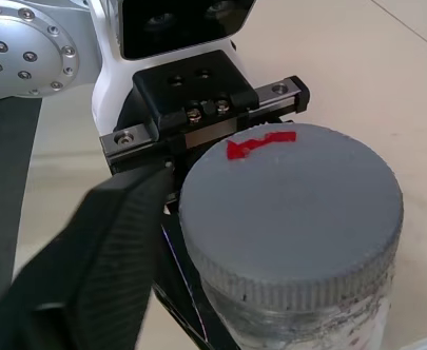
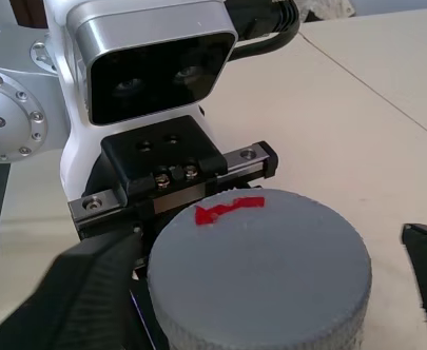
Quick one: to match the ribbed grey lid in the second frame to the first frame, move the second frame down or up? Up
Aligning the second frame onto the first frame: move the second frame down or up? Up
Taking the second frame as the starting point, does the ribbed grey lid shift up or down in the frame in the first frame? Up
